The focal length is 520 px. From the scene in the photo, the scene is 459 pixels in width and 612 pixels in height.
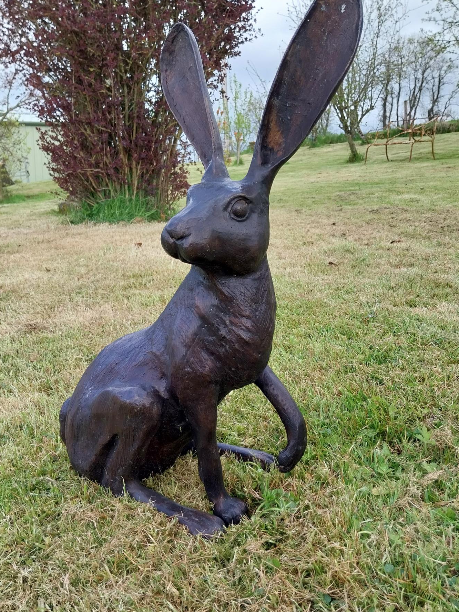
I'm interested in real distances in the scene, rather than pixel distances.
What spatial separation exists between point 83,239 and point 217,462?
6.11 meters

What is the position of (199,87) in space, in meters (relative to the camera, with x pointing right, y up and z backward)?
(-0.10, 0.69, -1.67)

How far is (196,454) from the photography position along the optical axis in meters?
2.01

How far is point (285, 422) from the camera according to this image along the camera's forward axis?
1.87 meters

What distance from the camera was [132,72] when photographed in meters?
8.32

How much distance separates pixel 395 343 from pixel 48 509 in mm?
2138

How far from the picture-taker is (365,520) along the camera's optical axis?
170 cm

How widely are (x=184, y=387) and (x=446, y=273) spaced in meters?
3.64

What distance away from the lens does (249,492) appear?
1.91 metres

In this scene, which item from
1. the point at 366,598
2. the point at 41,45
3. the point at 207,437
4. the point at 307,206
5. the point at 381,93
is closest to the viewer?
the point at 366,598

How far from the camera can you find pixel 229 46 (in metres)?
9.01

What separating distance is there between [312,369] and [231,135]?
3081cm

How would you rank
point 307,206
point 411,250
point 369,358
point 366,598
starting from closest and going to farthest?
point 366,598 → point 369,358 → point 411,250 → point 307,206

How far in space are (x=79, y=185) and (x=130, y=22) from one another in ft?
8.81

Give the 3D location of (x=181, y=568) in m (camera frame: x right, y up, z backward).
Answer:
(-0.15, -0.79, -1.56)

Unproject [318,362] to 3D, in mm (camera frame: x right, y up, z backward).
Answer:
(508, -326, -2979)

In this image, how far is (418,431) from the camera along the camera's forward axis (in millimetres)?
2214

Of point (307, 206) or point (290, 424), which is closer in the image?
point (290, 424)

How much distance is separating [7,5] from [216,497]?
913cm

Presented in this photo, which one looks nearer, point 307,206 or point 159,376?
point 159,376

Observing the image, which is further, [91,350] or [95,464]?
[91,350]

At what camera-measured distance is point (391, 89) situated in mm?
35729

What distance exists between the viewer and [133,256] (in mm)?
5985
